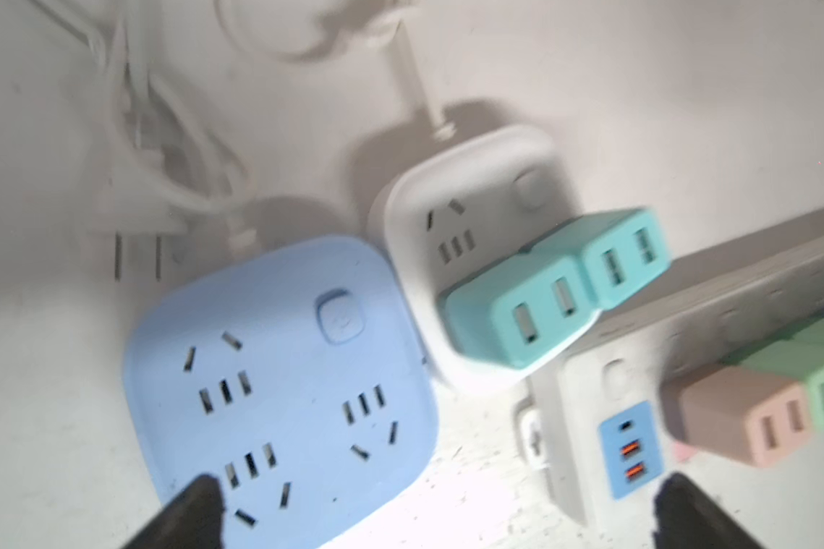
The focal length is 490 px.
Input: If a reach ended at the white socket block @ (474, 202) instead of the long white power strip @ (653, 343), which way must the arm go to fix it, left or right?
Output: right
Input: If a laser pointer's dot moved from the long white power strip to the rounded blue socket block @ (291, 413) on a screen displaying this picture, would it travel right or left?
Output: left
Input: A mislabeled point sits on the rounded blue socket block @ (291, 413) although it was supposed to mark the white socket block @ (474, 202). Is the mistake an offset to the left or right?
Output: left
